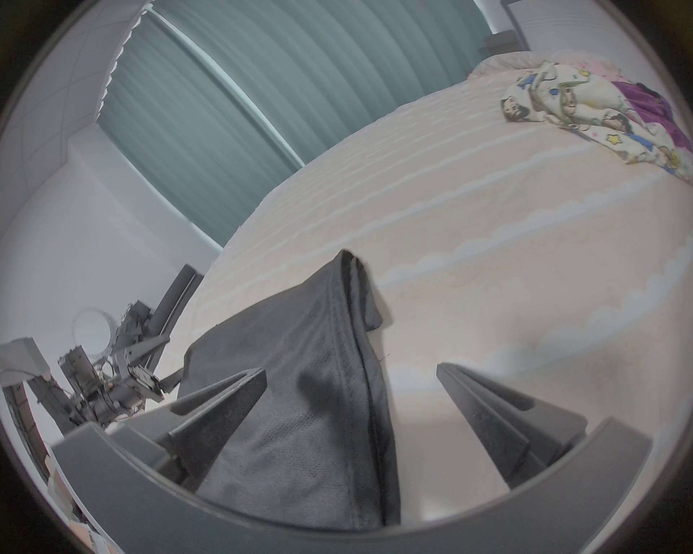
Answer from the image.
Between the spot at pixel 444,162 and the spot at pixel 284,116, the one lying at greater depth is the spot at pixel 284,116.
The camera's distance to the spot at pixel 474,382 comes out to 6.1 cm.
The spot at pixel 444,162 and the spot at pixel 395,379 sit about 24.6 cm from each other.
